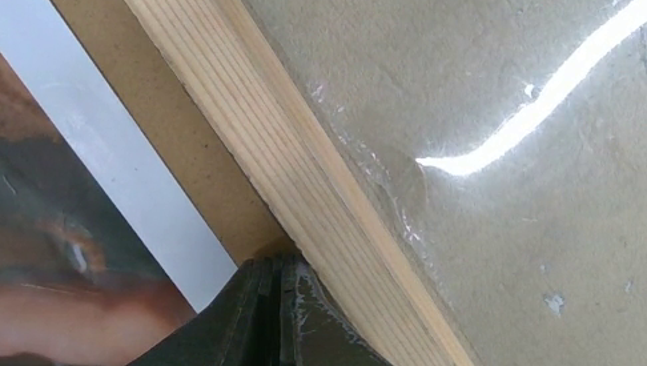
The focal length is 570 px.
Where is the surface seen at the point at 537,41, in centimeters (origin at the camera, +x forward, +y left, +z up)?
(14.7, -5.5, 3.6)

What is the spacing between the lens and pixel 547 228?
0.531ft

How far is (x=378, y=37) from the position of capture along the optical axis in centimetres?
14.1

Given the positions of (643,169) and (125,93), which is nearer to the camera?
(125,93)

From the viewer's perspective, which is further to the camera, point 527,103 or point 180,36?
point 527,103

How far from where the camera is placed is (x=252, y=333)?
0.093 metres

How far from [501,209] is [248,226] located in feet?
0.227

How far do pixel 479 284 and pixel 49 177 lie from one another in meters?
0.118

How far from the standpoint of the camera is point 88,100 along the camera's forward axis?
132 millimetres

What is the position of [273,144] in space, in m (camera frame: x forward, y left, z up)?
(0.138, 0.012, 0.009)

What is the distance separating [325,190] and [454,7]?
0.183 ft

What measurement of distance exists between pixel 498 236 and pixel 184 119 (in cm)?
9.1

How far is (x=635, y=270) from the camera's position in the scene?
17.0 centimetres

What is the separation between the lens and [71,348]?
14.9cm

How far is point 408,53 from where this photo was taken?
143 mm

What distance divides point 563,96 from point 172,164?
0.339 ft

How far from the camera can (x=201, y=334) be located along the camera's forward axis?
0.091 metres

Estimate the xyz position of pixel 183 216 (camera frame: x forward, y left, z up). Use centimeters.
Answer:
(14.4, 3.6, -0.8)

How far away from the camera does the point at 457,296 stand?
16.4 centimetres

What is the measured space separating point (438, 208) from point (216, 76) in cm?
6.8
